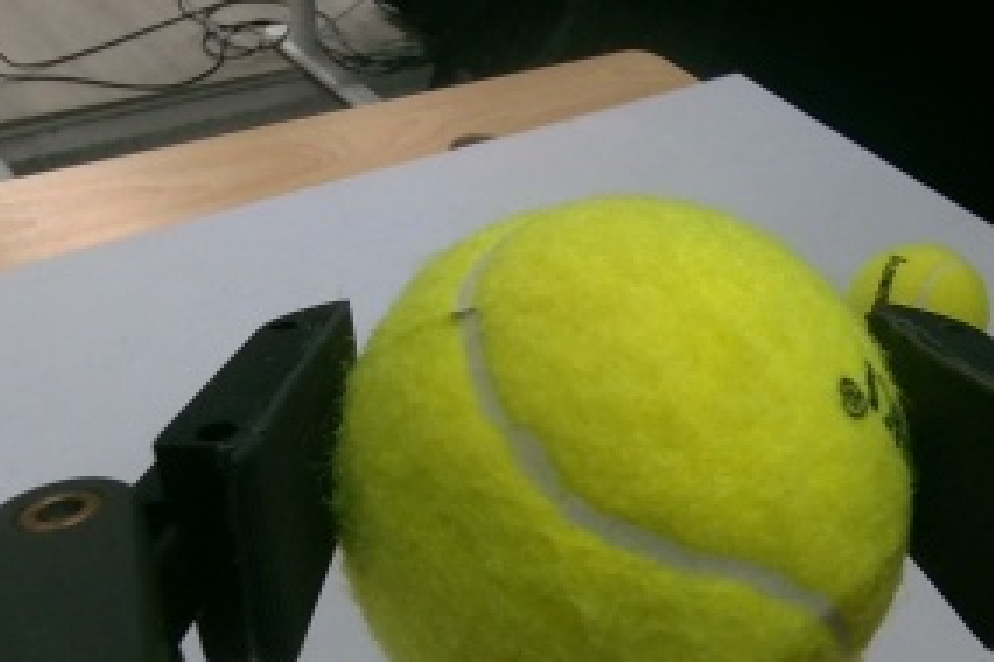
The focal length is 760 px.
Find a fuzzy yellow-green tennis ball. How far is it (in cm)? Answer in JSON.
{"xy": [624, 471], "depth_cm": 5.9}
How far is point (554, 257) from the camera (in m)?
0.066
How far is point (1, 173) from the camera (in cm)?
135.6
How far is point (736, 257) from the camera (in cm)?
6.8
